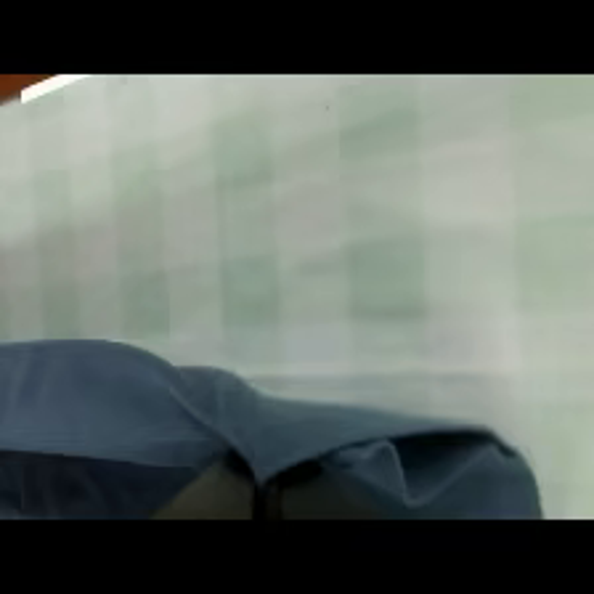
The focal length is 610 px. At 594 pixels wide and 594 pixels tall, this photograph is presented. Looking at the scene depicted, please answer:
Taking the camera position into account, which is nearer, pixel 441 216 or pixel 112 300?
pixel 441 216

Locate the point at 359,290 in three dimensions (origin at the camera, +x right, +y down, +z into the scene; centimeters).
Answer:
(5.1, -2.0, 30.5)

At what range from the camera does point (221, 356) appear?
355mm

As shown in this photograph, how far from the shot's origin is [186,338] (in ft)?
1.205

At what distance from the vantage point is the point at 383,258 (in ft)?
0.976

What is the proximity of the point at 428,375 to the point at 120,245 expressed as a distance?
21.1cm

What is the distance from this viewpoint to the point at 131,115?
377 millimetres

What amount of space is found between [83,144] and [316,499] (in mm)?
332

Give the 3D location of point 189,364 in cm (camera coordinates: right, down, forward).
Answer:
(-4.1, 2.1, 36.8)

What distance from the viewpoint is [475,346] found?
0.277 metres

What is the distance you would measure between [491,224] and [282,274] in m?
0.109

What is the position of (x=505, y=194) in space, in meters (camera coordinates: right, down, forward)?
(0.108, -0.059, 0.266)

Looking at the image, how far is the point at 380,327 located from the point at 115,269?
18.3cm

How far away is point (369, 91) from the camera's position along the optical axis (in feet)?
0.969

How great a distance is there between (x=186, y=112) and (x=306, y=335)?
0.490ft

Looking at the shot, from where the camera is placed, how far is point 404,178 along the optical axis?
11.41 inches

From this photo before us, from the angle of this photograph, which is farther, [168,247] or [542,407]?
[168,247]

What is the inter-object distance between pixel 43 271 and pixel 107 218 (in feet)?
0.236

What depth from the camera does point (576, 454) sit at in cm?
25.8

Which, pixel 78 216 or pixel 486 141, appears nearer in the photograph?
pixel 486 141

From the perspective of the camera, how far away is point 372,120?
0.296 meters
